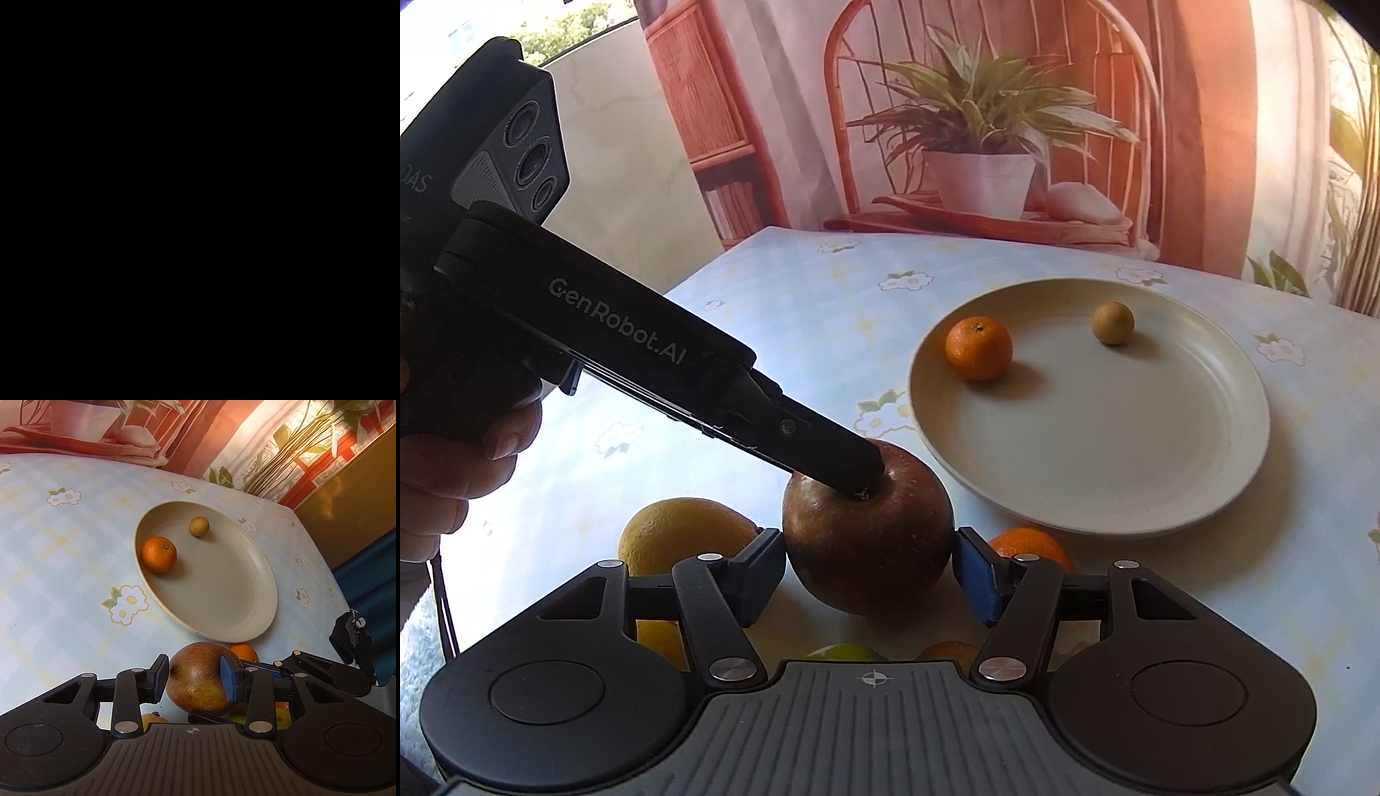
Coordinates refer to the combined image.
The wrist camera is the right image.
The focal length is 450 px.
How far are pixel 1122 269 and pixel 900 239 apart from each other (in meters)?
0.229

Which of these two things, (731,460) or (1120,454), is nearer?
(1120,454)

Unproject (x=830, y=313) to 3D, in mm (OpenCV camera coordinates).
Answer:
(-32, -93, 362)

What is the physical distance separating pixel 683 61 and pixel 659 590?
77.7 cm

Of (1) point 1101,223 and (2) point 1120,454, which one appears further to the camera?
(1) point 1101,223

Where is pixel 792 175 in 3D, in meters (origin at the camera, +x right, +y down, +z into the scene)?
(-0.115, -0.375, 0.602)

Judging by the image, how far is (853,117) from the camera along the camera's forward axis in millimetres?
492

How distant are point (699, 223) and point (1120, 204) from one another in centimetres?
85.9

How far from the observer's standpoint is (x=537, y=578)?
0.223 meters

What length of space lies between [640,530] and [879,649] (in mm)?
105

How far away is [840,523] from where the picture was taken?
0.126m

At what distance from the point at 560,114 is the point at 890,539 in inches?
41.94

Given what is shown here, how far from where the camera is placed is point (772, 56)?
456 millimetres

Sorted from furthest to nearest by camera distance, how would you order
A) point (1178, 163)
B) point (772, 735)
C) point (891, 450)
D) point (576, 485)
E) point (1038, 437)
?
point (1178, 163) → point (576, 485) → point (1038, 437) → point (891, 450) → point (772, 735)

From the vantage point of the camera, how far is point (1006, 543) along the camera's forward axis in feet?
0.497

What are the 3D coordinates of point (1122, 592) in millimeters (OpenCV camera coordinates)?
(47, 31, 72)

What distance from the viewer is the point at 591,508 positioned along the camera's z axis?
0.258 meters

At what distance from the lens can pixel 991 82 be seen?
37.6 centimetres

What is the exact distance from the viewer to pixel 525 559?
23.6 cm

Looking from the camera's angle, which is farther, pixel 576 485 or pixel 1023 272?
pixel 1023 272

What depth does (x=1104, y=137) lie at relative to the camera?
359mm

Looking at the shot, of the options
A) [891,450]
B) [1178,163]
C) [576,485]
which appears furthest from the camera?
[1178,163]

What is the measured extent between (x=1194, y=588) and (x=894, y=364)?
217mm
